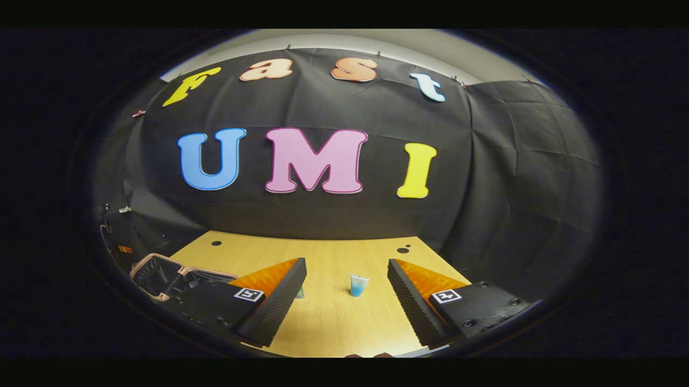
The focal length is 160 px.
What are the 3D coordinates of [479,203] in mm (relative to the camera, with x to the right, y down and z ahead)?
(811, -17, 711)

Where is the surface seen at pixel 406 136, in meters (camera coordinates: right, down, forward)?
(0.262, -0.342, 0.599)

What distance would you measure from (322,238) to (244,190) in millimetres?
440

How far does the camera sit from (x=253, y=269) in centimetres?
49.8

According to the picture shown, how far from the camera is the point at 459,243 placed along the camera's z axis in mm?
838

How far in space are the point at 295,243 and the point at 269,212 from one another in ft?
0.680

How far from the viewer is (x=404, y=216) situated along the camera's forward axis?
2.531 feet

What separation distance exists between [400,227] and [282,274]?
0.770 metres

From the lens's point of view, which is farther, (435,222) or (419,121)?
(435,222)

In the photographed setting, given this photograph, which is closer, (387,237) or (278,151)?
(278,151)

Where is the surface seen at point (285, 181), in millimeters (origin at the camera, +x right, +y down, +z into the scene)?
(-236, -112, 607)

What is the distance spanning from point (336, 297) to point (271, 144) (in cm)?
64.6

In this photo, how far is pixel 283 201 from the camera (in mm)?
647

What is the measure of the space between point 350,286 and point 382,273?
0.472 ft

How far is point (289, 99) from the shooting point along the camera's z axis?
46.4cm

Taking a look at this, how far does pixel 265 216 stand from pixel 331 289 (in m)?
0.452

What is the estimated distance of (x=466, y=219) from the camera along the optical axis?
0.792 m

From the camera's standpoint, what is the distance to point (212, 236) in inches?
25.39

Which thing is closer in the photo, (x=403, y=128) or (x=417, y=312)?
(x=417, y=312)

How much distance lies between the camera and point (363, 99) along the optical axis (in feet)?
1.687

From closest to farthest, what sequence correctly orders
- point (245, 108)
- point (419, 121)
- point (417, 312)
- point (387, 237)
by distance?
point (417, 312) < point (245, 108) < point (419, 121) < point (387, 237)

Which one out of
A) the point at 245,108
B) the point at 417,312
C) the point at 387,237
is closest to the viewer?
the point at 417,312

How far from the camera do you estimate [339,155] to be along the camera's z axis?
1.959ft
